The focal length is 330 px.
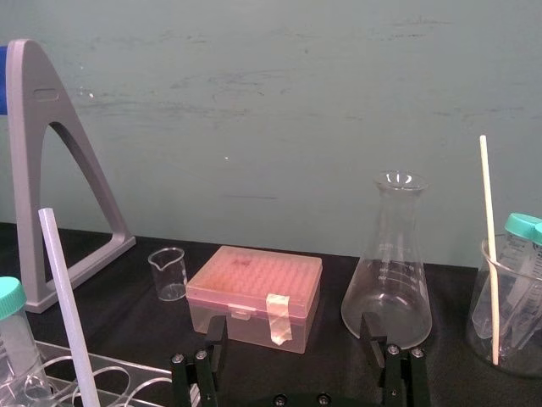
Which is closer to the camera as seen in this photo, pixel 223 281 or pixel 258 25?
pixel 223 281

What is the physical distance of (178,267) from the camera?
14.39 inches

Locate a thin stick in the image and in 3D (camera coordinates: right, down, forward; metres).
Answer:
(490,246), at (0.182, 0.031, 0.278)

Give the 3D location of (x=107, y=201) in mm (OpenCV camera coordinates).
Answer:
(-226, -10, 449)

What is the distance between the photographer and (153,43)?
0.67 meters

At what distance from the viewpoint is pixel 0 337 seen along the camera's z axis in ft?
0.63

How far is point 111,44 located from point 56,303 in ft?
1.83

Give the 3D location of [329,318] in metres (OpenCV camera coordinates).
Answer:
(0.057, 0.112, 0.339)

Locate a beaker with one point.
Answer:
[508,340]

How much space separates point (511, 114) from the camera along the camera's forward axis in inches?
21.90

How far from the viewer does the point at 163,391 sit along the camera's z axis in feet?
0.89

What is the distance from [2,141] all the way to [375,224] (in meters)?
1.00

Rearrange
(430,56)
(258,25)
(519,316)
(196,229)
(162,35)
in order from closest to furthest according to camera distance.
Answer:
(519,316) < (430,56) < (258,25) < (162,35) < (196,229)

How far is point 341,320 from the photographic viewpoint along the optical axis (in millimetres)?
337

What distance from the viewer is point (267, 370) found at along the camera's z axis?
286 mm

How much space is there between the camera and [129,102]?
2.400 ft

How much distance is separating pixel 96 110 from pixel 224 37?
355mm

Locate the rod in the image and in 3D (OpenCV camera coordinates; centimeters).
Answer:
(63, 306), at (-11.1, 5.1, 17.4)

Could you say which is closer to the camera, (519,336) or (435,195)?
(519,336)

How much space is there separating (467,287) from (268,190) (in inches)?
17.31
